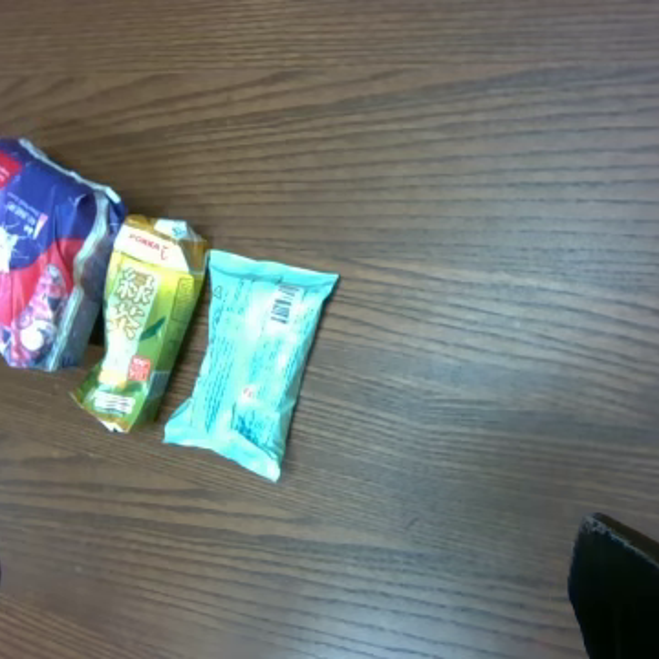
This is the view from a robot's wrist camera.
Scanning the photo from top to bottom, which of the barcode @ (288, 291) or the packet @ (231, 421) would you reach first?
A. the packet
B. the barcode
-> B. the barcode
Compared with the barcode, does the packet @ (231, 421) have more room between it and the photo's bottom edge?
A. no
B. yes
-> A. no
